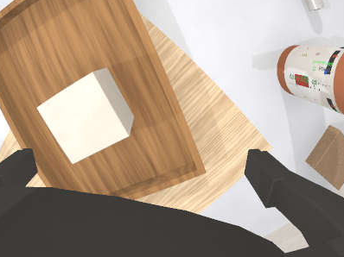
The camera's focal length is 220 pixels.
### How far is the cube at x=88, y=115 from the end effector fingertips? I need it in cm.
About 7.9 cm from the cube at x=88, y=115.

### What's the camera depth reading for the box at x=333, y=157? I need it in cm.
Estimated at 22.5 cm.

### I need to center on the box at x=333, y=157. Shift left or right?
I'd say right.

